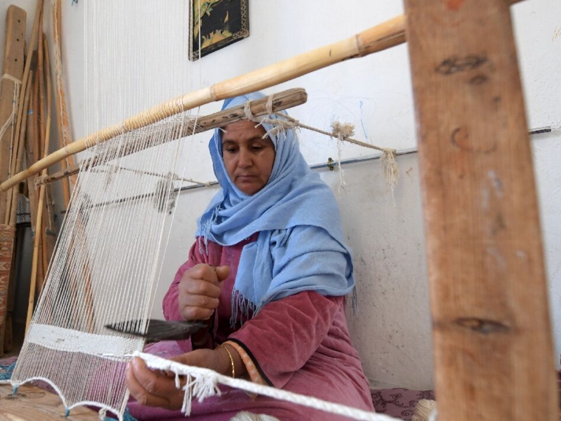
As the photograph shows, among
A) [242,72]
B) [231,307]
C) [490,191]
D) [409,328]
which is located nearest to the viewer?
[490,191]

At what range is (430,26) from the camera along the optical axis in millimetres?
396

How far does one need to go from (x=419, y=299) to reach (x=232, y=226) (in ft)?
2.45

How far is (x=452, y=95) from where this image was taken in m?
0.38

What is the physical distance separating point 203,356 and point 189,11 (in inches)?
80.6

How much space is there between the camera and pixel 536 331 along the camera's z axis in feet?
1.09

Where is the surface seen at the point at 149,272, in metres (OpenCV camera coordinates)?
(-0.29, 0.13, 0.86)

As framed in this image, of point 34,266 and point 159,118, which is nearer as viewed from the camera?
point 159,118

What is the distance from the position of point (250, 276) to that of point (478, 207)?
2.85 ft

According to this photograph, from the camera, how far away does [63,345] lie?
0.90 m

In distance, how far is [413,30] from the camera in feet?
1.33

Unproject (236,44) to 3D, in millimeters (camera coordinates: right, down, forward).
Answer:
(-239, -890, 2142)

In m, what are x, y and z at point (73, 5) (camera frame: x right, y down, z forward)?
(-1.64, -1.63, 3.07)

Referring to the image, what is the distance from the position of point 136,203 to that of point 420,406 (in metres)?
1.00

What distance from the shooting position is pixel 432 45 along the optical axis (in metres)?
0.39

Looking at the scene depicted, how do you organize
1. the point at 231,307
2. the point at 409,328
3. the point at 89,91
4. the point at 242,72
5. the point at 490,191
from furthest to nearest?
the point at 89,91 → the point at 242,72 → the point at 409,328 → the point at 231,307 → the point at 490,191

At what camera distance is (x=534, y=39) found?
137 cm

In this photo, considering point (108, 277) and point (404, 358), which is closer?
point (108, 277)

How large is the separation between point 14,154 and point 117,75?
1.36 m

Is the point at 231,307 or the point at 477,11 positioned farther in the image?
the point at 231,307

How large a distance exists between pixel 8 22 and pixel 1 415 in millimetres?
3454

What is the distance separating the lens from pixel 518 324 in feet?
1.09

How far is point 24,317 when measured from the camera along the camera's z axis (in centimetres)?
284
